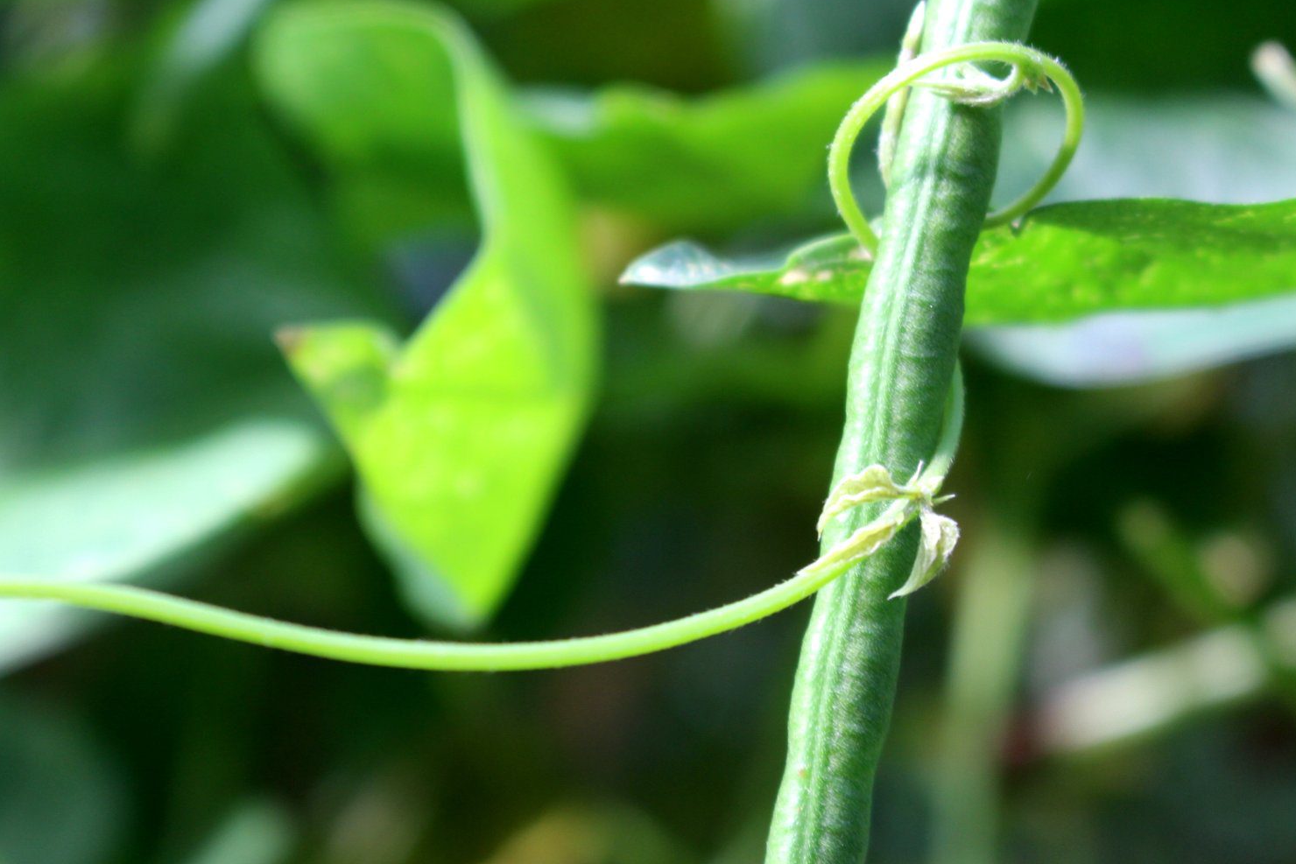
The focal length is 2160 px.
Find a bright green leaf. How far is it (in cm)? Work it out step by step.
Pixel: (477, 348)
Edge pixels: (425, 8), (482, 618)
Span in the image = √((482 - 425)² + (618 - 8)²) = 613 px
True span ≈ 6.5 cm
Depth = focal length × true span / span in the image = 2160 × 6.5 / 613 = 22.9 cm
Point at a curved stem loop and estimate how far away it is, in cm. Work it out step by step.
Pixel: (960, 93)
Edge pixels: (828, 163), (1075, 83)
Span in the image = √((1075 - 828)² + (163 - 83)²) = 260 px
True span ≈ 1.8 cm
Depth = focal length × true span / span in the image = 2160 × 1.8 / 260 = 15.0 cm
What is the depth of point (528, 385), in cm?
22.8
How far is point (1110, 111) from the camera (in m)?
0.263
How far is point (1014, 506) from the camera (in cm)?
30.8
